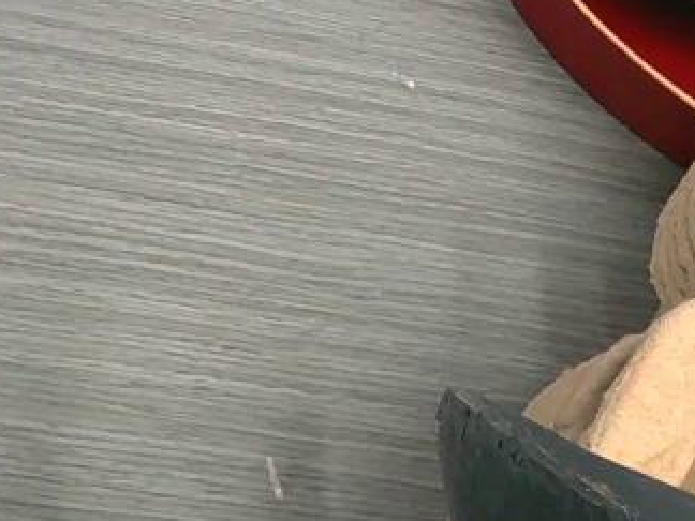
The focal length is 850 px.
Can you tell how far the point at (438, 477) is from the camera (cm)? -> 21.8
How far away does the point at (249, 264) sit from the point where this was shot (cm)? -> 23.4
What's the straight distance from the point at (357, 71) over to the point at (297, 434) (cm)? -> 13.0
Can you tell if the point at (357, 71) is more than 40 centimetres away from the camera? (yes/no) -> no
